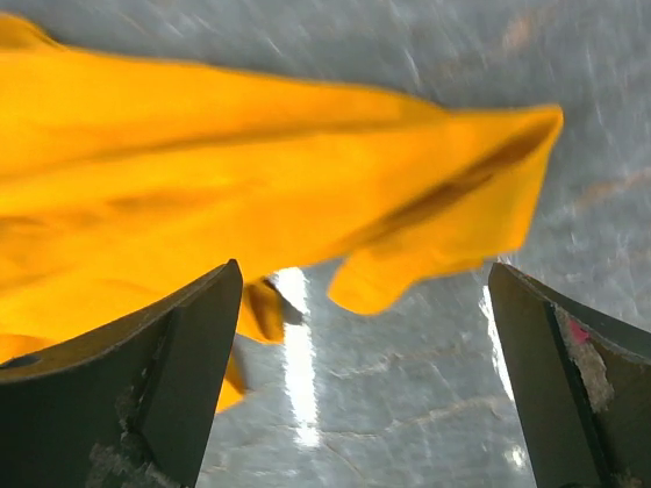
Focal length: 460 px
**Question:** Determine whether the orange cloth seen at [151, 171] is within 30 cm of the end-effector fingertips.
(A) Yes
(B) No
**Answer:** (A)

